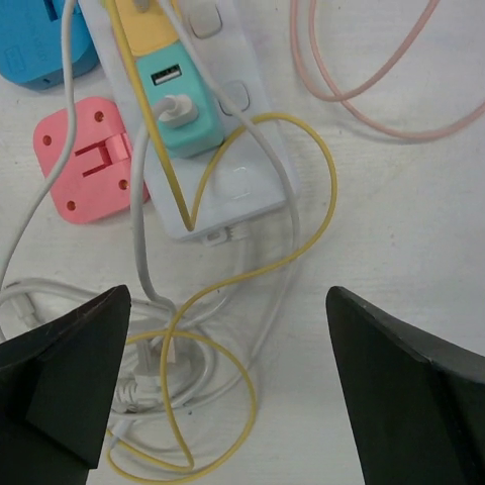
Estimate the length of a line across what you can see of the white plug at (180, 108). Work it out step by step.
Physical size ≈ 1.4 cm
Edges: (173, 129), (186, 95)
Size in pixels = √((186 − 173)² + (129 − 95)²) = 36 px
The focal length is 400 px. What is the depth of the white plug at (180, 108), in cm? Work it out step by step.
Depth = focal length × physical size / size in pixels = 400 × 1.4 / 36 = 15.6 cm
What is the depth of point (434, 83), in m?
0.223
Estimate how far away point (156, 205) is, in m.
0.228
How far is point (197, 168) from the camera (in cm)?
21.2
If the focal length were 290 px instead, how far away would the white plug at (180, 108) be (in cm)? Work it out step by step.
Depth = focal length × physical size / size in pixels = 290 × 1.4 / 36 = 11.3 cm
